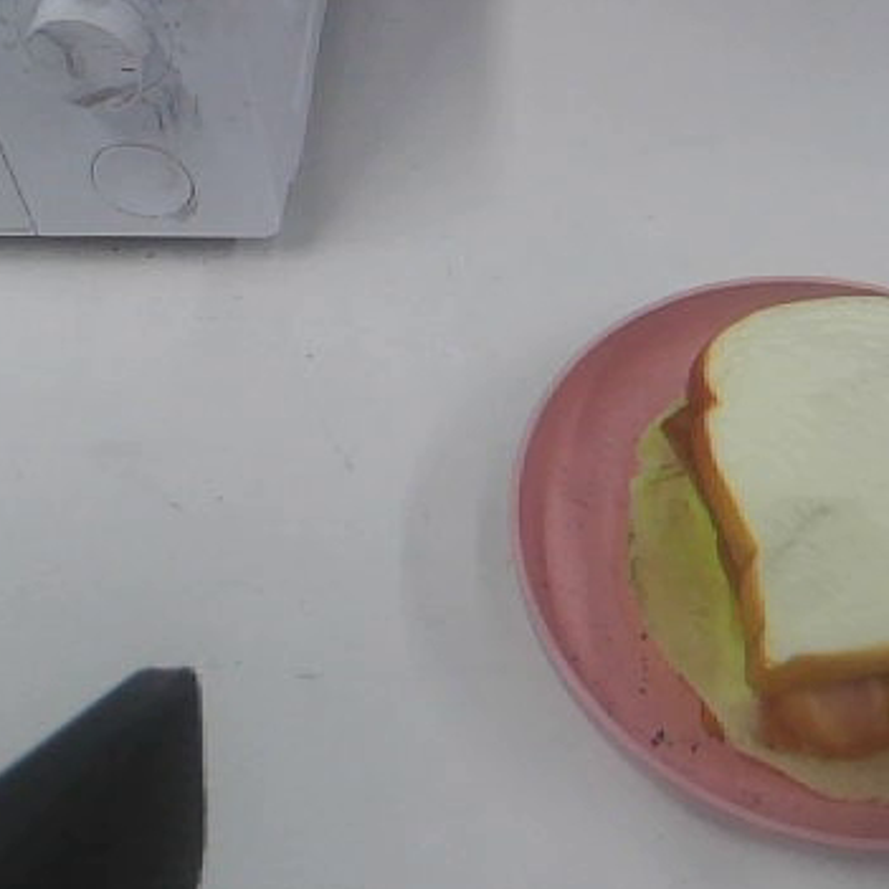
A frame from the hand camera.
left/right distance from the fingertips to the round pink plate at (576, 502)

right: 0.9cm

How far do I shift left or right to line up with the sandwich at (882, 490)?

right: 10.1cm

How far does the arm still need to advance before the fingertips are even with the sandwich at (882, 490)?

roughly 25.0cm

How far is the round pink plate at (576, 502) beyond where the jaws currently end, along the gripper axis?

roughly 29.3cm

